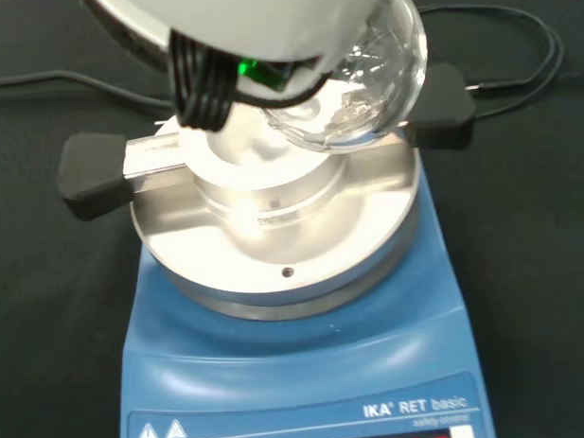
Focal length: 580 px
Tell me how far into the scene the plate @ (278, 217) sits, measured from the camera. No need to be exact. 26 centimetres
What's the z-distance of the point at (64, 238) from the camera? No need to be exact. 39 centimetres
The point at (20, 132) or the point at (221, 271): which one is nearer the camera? The point at (221, 271)
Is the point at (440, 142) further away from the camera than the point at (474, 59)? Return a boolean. False
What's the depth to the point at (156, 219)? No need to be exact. 27 centimetres
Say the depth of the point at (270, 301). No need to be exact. 25 centimetres
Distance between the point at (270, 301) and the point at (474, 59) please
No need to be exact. 30 centimetres
